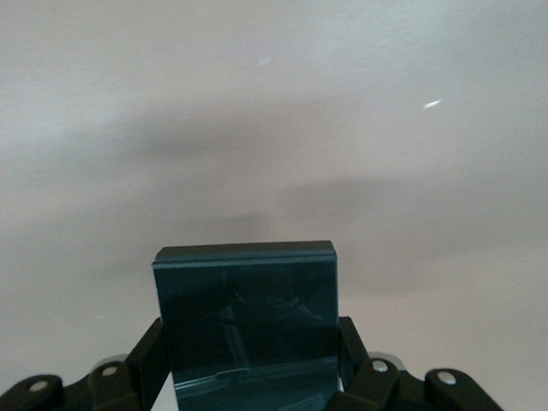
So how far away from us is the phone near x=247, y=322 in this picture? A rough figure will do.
131 mm
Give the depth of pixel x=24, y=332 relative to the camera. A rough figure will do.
255 mm
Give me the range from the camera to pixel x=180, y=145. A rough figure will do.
202 mm
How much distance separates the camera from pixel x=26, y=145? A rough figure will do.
206 mm
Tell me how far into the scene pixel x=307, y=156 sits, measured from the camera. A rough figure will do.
202 mm
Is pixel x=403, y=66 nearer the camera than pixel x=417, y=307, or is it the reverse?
pixel x=403, y=66
